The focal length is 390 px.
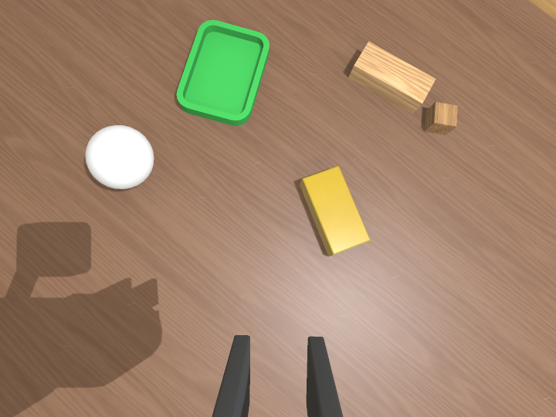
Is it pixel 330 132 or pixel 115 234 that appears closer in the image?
pixel 115 234

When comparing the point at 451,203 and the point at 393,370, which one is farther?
the point at 451,203

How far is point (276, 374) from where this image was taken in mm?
405

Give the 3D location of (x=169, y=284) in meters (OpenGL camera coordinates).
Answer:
(-0.117, -0.082, -0.415)

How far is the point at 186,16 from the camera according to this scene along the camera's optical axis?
0.481m

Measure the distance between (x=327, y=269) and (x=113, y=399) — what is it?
0.258 metres

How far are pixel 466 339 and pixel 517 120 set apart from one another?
278mm

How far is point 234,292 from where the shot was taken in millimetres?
418

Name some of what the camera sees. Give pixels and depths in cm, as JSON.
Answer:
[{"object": "ball", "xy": [119, 157], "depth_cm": 37.4}, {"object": "tray", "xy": [223, 72], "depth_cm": 46.6}, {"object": "block", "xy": [333, 211], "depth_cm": 41.6}]

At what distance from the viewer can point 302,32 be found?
1.601ft

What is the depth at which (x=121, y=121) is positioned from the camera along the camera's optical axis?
44.8 cm

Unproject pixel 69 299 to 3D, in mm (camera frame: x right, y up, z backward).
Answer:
(-219, -95, -405)

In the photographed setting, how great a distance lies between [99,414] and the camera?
0.386m

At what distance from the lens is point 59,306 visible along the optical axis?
403 mm

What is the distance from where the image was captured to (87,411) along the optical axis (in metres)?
0.386

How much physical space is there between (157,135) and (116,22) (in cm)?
15.8

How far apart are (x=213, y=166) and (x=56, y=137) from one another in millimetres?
181

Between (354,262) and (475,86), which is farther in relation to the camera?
(475,86)
